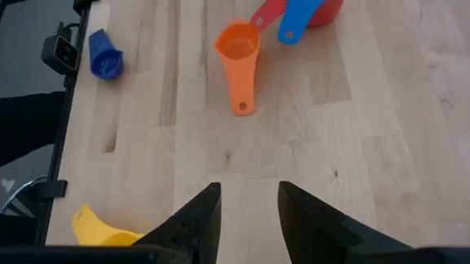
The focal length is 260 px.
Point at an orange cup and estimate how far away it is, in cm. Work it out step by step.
Location: (237, 44)
Opposite edges: (231, 107), (240, 20)
Size in the image = sqrt((240 - 231)**2 + (107 - 20)**2) = 87 px
Real size ~ 12.3 cm
Depth = focal length * real size / size in the image = 260 * 12.3 / 87 = 36.8 cm
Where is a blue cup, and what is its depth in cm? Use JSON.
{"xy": [105, 56], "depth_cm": 42.1}
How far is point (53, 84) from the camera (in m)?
1.454
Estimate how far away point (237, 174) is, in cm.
32.8
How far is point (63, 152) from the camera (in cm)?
39.4
